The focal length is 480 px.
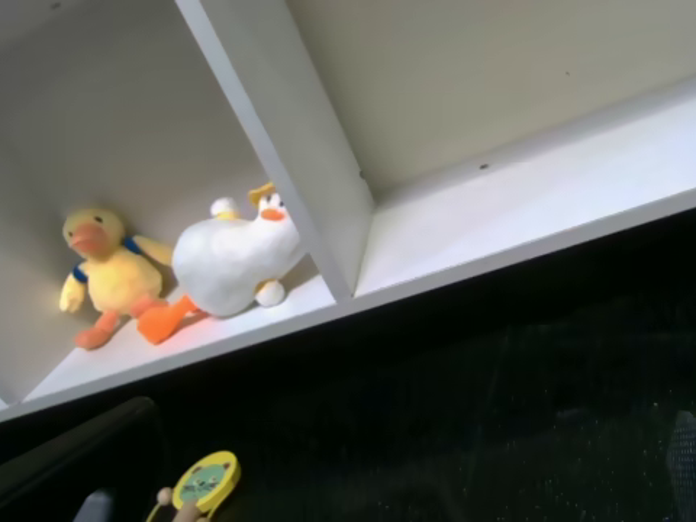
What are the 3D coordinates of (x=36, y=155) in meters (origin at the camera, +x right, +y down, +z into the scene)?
(-0.295, -0.100, 0.478)

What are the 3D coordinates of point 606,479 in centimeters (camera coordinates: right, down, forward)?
(13.4, 11.3, 23.3)

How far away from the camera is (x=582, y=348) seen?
0.31 metres

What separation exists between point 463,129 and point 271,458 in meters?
0.34

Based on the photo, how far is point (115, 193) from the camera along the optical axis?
487 mm

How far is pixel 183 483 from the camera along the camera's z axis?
362mm

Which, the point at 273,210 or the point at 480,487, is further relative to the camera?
the point at 273,210

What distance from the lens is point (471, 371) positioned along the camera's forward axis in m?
0.34

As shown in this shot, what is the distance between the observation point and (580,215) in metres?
0.28

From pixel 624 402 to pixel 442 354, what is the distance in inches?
5.36

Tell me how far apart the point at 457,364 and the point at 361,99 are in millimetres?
260

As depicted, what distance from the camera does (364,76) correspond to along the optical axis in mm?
439

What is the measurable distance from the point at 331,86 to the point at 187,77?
0.12m

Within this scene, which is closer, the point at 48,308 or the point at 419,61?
the point at 419,61

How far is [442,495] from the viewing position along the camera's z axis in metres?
0.27

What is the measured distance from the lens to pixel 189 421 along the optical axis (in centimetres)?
45.7

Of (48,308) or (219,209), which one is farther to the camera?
(48,308)
